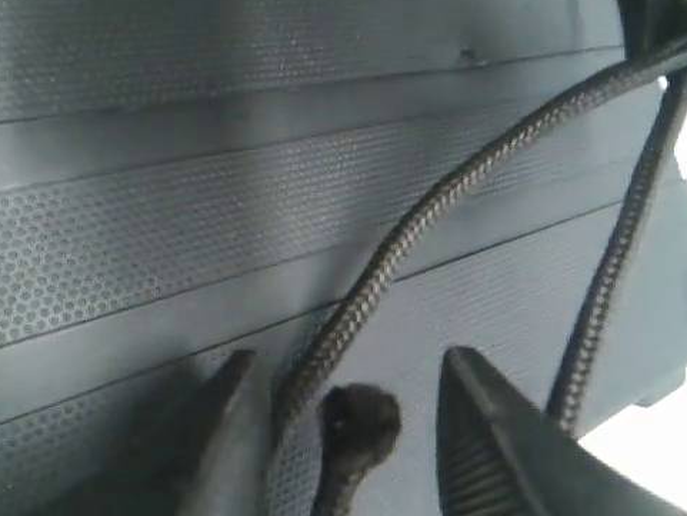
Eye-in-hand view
Looking through the camera, the ribbed case located at (x=93, y=165) is about 13.3 cm away.
The 3D distance between the point at (x=144, y=243) and the ribbed case located at (x=93, y=165) comes to 1.8 cm.
Seen from the camera, the point at (x=96, y=69) lies at a depth of 13.7 cm.
